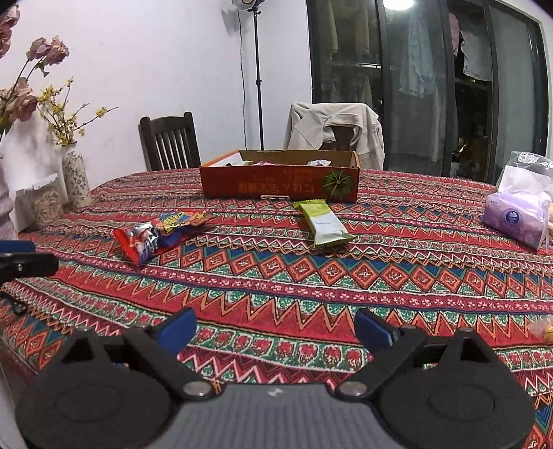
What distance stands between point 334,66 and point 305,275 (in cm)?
218.4

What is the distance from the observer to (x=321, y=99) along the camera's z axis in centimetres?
197.6

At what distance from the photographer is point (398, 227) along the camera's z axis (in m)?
0.390

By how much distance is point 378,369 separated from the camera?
0.061 m

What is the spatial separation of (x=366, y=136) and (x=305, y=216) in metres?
1.078

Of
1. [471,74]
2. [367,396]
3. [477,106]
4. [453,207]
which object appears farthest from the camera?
[477,106]

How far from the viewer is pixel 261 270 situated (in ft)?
0.981

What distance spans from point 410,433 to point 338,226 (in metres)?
0.323

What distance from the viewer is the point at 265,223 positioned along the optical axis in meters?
0.421

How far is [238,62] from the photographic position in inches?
66.56

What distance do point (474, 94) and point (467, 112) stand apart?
0.329 m

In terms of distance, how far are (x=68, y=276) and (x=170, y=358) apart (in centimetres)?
35.7

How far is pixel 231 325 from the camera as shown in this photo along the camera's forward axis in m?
0.220

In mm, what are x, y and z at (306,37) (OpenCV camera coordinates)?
(227, -1470, 1685)

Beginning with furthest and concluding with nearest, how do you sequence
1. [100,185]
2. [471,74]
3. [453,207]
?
[471,74] > [100,185] > [453,207]

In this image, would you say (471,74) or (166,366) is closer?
(166,366)

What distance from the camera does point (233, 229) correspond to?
407 mm

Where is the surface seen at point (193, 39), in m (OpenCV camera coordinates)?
(-0.477, -1.091, 1.218)

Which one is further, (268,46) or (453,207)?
(268,46)

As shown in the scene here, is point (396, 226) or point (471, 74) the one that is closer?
point (396, 226)

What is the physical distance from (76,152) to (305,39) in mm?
1841

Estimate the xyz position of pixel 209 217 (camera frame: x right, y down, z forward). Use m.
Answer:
(-0.102, -0.011, 0.397)

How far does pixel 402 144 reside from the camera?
2.095m
